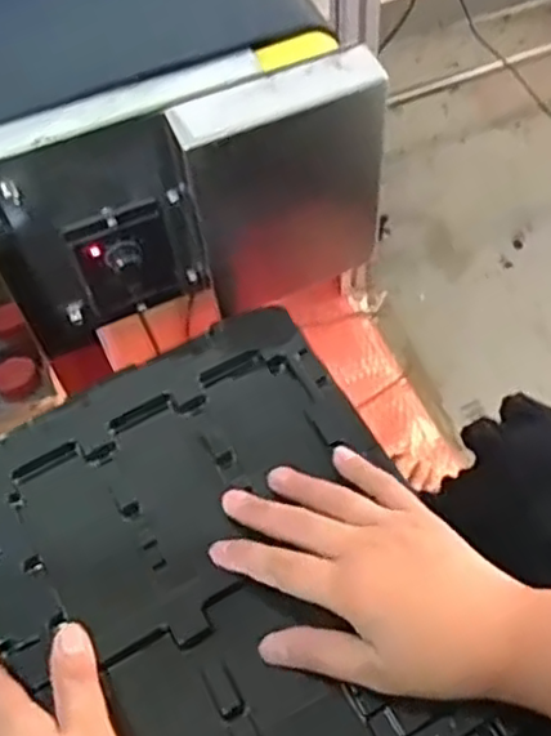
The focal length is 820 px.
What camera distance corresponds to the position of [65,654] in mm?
399

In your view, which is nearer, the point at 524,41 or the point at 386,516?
the point at 386,516

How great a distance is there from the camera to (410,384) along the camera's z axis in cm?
120.1

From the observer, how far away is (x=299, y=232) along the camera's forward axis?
708 millimetres

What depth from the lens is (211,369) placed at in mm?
495

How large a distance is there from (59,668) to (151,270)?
25.3 cm

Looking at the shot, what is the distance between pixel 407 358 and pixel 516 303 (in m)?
0.21

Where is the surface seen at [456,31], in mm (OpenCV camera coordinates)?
(352, -655, 1546)

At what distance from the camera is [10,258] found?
49.1 cm

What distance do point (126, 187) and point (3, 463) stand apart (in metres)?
0.17

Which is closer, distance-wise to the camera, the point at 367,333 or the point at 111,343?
the point at 111,343

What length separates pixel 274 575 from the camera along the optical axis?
40.4cm

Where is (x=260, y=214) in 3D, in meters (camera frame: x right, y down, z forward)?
(-0.012, -0.131, 0.691)

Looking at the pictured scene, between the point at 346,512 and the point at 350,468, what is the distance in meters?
0.04

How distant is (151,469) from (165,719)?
0.432 feet

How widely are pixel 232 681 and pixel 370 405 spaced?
0.81 m

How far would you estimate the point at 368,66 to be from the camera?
0.45 meters

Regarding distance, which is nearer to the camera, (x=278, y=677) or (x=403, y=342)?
(x=278, y=677)

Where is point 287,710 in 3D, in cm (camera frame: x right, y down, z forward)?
(0.6, 16.5, 40.3)

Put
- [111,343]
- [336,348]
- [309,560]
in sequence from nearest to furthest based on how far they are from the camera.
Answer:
[309,560]
[111,343]
[336,348]

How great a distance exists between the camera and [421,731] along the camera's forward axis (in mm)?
395

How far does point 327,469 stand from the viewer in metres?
0.46

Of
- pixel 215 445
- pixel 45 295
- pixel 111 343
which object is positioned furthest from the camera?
pixel 111 343
